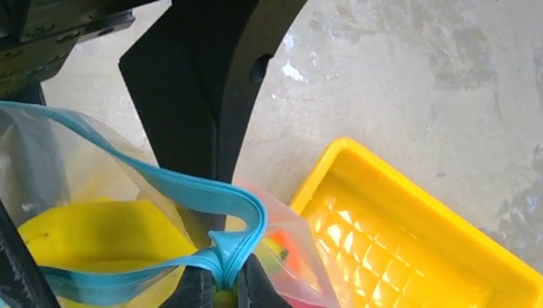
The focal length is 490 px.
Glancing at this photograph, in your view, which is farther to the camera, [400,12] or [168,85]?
[400,12]

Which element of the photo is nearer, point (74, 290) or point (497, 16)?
point (74, 290)

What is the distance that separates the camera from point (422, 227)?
486mm

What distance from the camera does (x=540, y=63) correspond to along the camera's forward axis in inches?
23.45

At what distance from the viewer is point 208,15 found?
0.374 feet

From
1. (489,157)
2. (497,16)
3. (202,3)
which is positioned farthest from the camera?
(497,16)

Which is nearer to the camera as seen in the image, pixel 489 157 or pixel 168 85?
pixel 168 85

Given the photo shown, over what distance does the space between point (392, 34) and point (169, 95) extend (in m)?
0.464

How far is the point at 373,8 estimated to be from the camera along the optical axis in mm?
562

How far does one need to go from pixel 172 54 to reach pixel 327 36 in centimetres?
43.0

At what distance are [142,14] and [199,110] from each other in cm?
41.5

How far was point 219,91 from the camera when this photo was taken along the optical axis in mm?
123

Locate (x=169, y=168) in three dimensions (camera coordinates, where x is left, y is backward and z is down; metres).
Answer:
(0.034, -0.158, 0.005)

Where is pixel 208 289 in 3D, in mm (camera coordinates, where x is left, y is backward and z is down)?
(14, -105, 30)

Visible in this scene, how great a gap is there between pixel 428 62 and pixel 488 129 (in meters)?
0.100

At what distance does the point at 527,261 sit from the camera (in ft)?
1.736

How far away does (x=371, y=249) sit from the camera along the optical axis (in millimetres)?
494

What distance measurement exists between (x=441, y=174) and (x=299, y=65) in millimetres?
190

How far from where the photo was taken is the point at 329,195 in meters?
0.495

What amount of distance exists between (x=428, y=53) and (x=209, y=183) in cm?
47.8

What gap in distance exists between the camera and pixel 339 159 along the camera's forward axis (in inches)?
18.29

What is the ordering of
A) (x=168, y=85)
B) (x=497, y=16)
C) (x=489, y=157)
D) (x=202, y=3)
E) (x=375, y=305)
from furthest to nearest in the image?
(x=497, y=16) > (x=489, y=157) > (x=375, y=305) > (x=168, y=85) > (x=202, y=3)

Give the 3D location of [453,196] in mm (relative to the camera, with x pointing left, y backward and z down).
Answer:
(-192, -528, 45)
